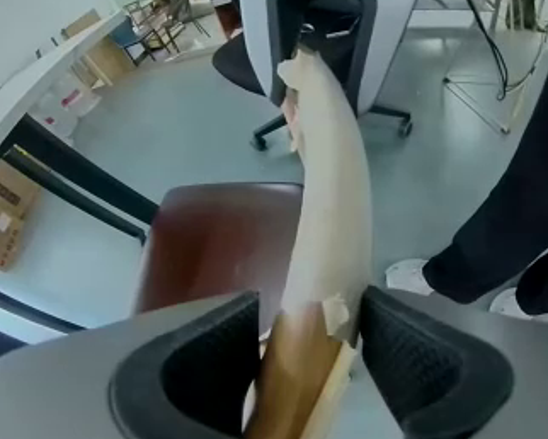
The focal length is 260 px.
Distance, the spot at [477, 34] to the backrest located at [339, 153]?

185.9 centimetres

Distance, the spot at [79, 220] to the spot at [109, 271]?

50.8 centimetres

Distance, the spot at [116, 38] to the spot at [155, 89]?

165.6 centimetres

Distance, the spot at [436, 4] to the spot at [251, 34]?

192.6 centimetres

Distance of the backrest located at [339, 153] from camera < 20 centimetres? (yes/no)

yes

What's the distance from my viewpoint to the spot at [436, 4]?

109.9 centimetres

